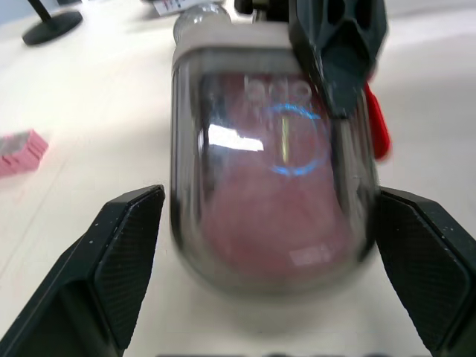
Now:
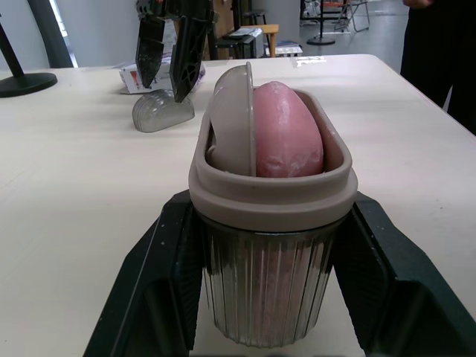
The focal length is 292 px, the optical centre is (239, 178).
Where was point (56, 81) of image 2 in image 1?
[81, 18]
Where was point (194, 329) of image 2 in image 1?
on the gripper
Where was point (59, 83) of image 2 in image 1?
[85, 20]
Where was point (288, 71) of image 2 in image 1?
out of view
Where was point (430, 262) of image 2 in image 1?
on the gripper
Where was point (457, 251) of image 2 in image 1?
out of view
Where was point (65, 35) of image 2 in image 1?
out of view
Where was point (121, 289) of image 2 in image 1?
on the gripper
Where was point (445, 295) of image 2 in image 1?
on the gripper
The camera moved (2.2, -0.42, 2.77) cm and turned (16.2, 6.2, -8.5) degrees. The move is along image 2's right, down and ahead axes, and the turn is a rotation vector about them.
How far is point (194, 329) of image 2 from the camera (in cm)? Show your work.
In image 1: it moves with the camera, so can't triangulate
Depth ≈ 7.4 cm
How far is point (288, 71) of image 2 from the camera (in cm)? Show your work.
In image 1: out of view, so can't triangulate
Depth ≈ 45.1 cm
